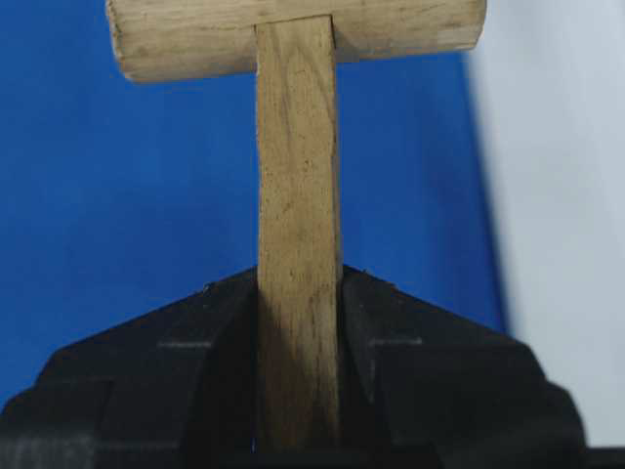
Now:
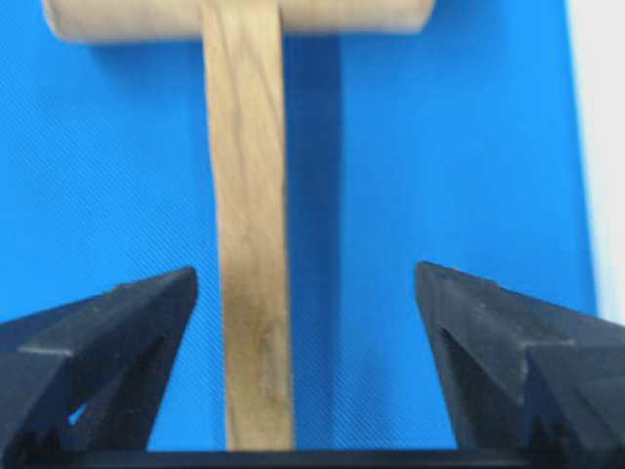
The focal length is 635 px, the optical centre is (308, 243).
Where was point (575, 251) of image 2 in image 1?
[466, 164]
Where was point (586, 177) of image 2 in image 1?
[472, 118]
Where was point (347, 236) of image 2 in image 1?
hidden
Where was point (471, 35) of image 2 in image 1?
hidden
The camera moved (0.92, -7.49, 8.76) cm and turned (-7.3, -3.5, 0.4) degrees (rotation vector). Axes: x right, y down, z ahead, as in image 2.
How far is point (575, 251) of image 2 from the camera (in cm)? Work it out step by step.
Same point in image 1: (466, 164)
Lens distortion: small
Without the rotation = (466, 164) rotated by (7.3, 3.5, -0.4) degrees = (512, 77)
Disparity in y = 77 - 251 = -174 px
Pixels from centre = 77 - 243 = -166 px
Depth = (focal length · move down - pixels from centre · move ahead) / disparity = (635 · (-7.49) - (-166) · 8.76) / (-174) = (-4756.15 - (-1454.16)) / (-174) = -3301.99 / (-174) = 19.0 cm
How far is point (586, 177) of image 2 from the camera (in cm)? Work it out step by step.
Same point in image 1: (472, 118)
Lens distortion: small
Without the rotation = (472, 118) rotated by (7.3, 3.5, -0.4) degrees = (519, 27)
Disparity in y = 27 - 177 = -150 px
Pixels from centre = 27 - 243 = -216 px
Depth = (focal length · move down - pixels from centre · move ahead) / disparity = (635 · (-7.49) - (-216) · 8.76) / (-150) = (-4756.15 - (-1892.16)) / (-150) = -2863.99 / (-150) = 19.1 cm
